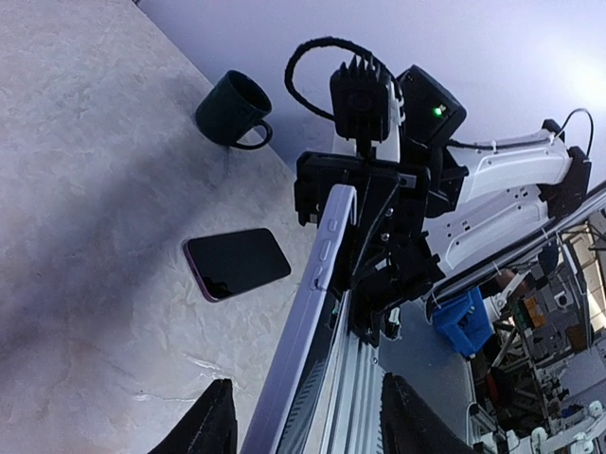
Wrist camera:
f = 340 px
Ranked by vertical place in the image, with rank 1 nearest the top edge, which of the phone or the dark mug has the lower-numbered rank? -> The dark mug.
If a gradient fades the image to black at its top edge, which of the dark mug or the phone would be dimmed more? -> The dark mug.
